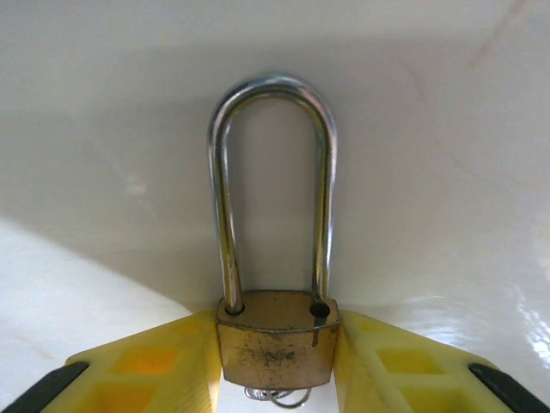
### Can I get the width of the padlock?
25 millimetres, roughly.

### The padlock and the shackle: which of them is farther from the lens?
The padlock, it's more distant.

